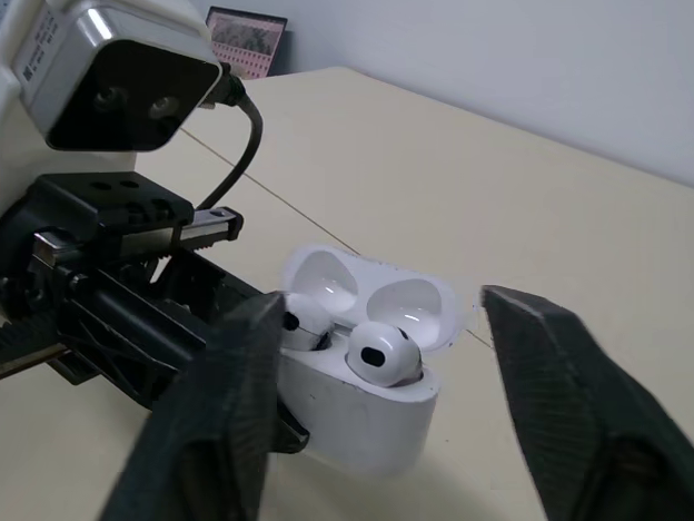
In camera coordinates, pixel (519, 327) has a depth of 0.084 m.
The distance from the camera to pixel (334, 298) is 0.111 m.
The z-distance from the camera to pixel (207, 304) is 0.141 m.
